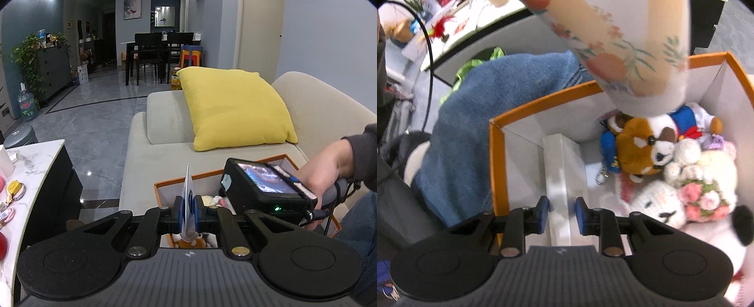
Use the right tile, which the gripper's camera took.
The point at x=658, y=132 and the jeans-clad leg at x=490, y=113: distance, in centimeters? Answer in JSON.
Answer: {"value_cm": 16}
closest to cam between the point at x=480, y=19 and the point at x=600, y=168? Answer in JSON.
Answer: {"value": "point at x=600, y=168"}
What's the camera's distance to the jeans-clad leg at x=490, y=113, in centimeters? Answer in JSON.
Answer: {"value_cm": 17}
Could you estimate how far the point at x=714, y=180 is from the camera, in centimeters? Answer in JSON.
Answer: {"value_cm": 11}
